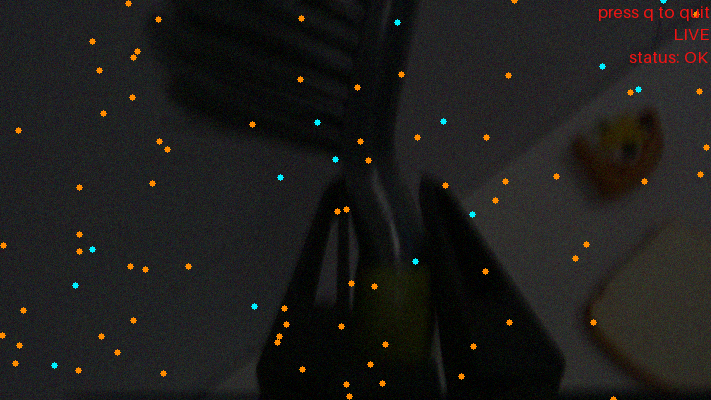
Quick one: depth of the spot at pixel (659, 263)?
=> 0.31 m, roughly.
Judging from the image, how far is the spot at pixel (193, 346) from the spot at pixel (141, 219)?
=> Somewhere around 0.18 m.
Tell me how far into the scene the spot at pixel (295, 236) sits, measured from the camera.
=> Depth: 0.41 m.
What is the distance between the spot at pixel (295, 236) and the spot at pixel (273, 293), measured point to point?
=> Estimated: 0.08 m.
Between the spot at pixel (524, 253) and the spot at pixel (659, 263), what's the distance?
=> They're about 0.11 m apart.
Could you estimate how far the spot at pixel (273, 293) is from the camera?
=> I'd estimate 0.44 m.
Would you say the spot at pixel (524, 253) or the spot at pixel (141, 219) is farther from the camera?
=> I'd go with the spot at pixel (524, 253).
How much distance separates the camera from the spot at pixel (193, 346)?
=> Depth: 0.43 m.
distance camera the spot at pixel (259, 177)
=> It's about 0.35 m away.
